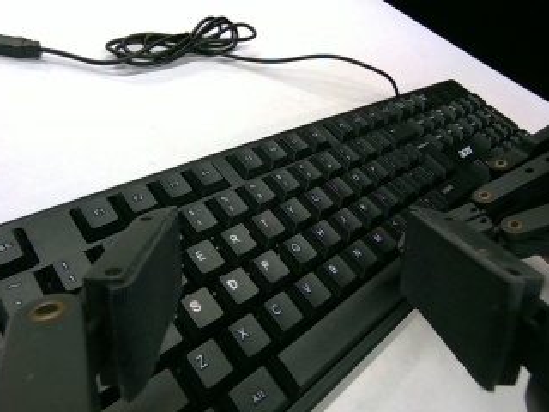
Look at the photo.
### How far is the point at [381, 162] from me, looking through this camera, in millimeters? Answer in a sentence.
Its depth is about 249 mm.

### What is the direct line distance between the point at [539, 112] and the letter keys located at [311, 198], in millimeters? Tell me briefly.
Roughly 403 mm in a straight line.

### For this image, determine the depth of the letter keys located at [311, 198]. Use millimeters. Tell me briefly.
Depth: 206 mm.

### Next: the point at [141, 194] or the point at [445, 162], which is closer to the camera? Tell me briefly.
The point at [141, 194], by the look of it.

### What is the distance between the camera and the point at [539, 112], in millimeters? Answer in a sentence.
The camera is 454 mm from the point at [539, 112].

### Let me know the depth of the point at [436, 301]. Use millimeters. Answer in a sentence.
It's 90 mm away.

